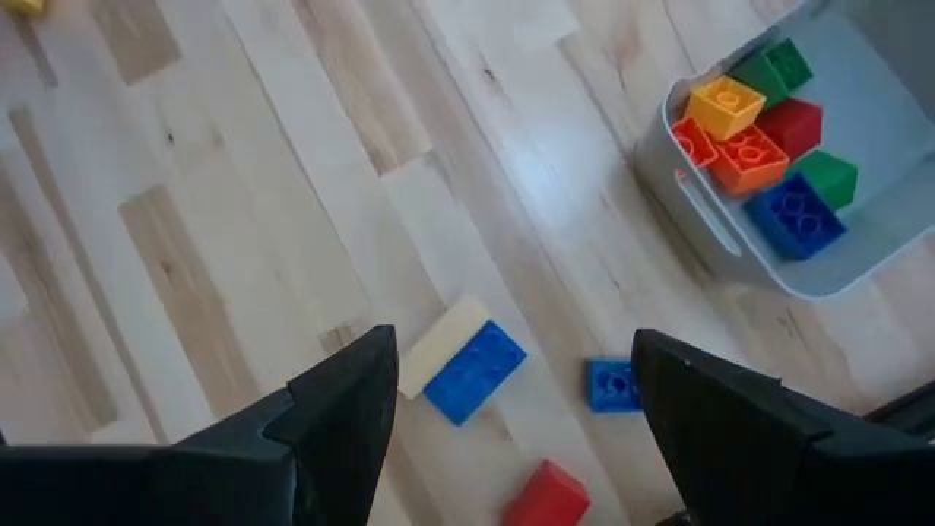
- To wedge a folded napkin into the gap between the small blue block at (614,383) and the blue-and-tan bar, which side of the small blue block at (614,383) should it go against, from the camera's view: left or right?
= left
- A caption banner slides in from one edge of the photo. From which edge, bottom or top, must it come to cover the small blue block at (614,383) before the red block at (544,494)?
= top
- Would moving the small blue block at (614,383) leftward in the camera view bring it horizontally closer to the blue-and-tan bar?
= yes
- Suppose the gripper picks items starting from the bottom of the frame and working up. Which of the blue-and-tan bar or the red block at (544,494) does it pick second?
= the blue-and-tan bar
